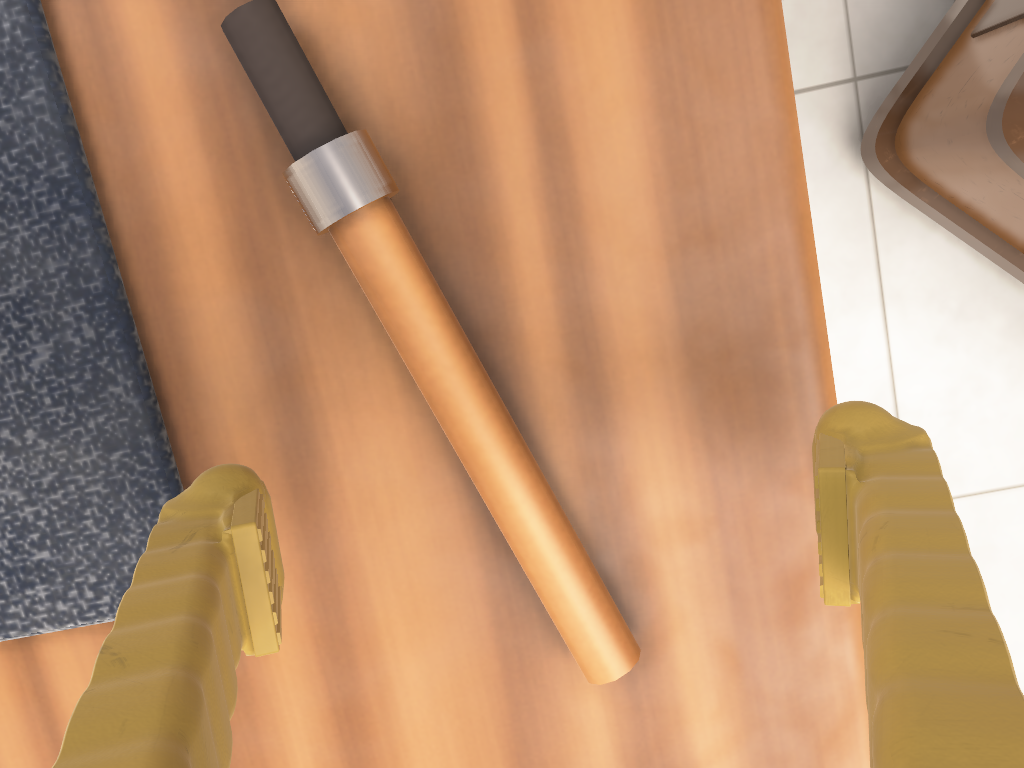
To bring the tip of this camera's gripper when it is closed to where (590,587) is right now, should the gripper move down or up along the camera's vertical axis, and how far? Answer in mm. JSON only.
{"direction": "down", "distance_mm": 29}

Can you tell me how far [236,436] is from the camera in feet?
0.896

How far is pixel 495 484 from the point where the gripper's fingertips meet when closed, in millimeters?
23

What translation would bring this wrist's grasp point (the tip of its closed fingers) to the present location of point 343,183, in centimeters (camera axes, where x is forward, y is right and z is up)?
(-0.1, -5.3, 8.6)

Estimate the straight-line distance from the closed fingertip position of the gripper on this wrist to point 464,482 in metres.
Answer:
0.048

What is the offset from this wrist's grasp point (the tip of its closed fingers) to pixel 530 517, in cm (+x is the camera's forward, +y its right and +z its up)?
(2.1, -0.2, -0.7)

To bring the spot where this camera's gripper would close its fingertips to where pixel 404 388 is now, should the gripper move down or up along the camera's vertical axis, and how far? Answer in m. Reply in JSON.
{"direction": "up", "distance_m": 0.031}

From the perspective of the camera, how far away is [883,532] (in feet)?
0.505

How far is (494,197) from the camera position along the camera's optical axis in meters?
0.255

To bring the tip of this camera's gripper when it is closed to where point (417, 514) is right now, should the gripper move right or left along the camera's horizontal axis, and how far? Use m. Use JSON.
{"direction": "left", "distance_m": 0.038}

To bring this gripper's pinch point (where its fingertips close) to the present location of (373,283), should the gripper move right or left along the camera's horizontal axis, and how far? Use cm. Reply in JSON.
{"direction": "left", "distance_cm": 4.6}

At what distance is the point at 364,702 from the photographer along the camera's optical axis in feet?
0.951

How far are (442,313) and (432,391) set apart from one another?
2.3 cm

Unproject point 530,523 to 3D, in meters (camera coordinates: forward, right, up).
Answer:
(0.253, 0.005, -0.041)

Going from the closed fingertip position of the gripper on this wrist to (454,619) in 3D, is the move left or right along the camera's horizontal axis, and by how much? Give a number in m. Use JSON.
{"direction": "left", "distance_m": 0.027}

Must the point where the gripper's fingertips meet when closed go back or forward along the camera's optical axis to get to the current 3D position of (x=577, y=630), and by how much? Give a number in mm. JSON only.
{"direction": "forward", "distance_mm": 29}

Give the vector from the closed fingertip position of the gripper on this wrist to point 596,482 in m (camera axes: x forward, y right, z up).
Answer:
(0.040, 0.019, 0.001)

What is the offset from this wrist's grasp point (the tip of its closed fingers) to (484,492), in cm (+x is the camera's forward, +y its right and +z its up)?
(2.3, -1.6, 0.0)

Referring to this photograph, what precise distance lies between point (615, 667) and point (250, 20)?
8.37 inches
